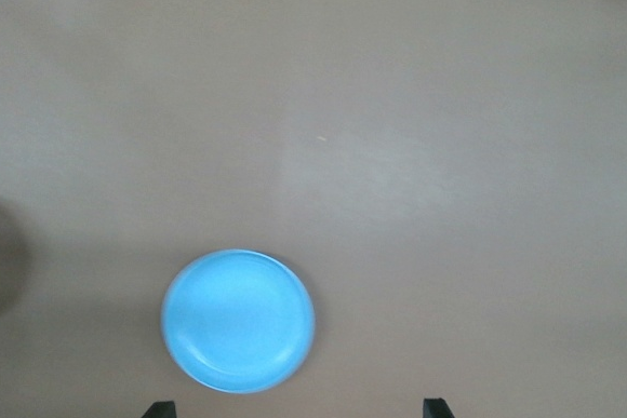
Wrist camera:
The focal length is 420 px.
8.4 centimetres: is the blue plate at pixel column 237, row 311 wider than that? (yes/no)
yes
